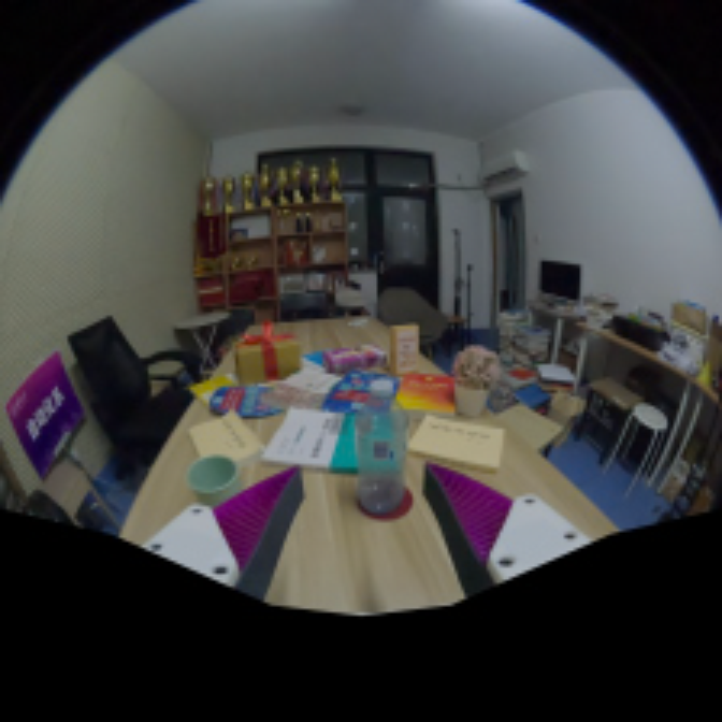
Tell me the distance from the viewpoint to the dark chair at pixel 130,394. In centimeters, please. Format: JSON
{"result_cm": 116}
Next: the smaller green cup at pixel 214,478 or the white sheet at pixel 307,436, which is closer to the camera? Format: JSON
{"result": "smaller green cup"}
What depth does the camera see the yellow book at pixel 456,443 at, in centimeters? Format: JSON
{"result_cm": 54}
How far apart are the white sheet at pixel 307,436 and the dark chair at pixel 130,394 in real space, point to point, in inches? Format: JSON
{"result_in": 52}
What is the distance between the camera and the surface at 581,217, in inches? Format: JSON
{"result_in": 68}
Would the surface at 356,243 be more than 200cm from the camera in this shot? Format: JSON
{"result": true}
